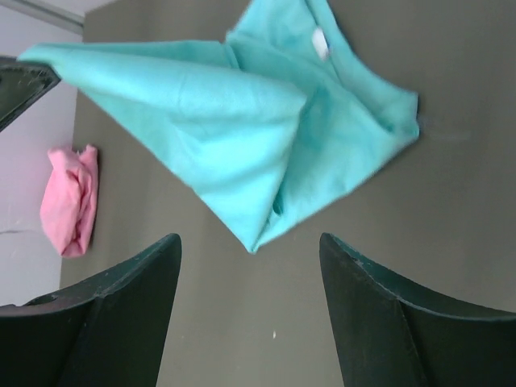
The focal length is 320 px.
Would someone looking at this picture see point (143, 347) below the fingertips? Yes
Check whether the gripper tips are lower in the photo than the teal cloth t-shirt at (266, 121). Yes
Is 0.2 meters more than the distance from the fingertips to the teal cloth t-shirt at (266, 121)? Yes
